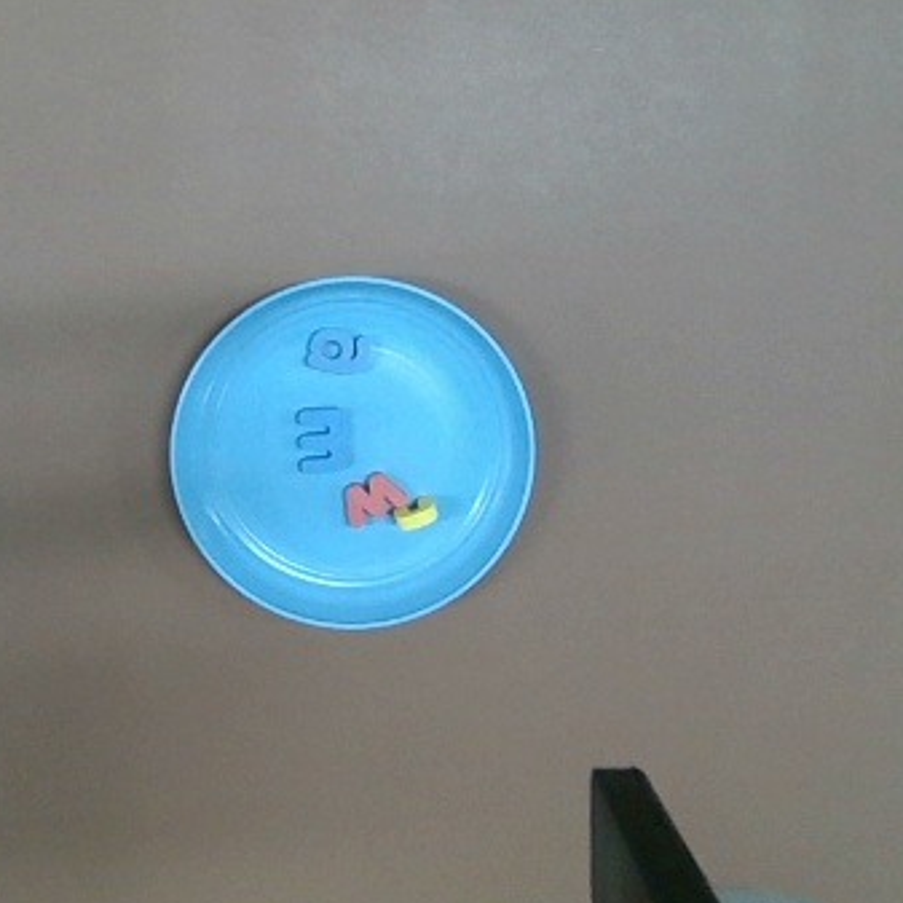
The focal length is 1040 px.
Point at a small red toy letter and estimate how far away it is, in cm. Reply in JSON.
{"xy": [379, 497], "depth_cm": 58.8}
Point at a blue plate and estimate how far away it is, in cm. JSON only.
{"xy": [355, 430], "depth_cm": 58.1}
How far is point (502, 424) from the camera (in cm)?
57.7
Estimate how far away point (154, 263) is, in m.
0.564
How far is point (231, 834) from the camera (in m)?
0.637
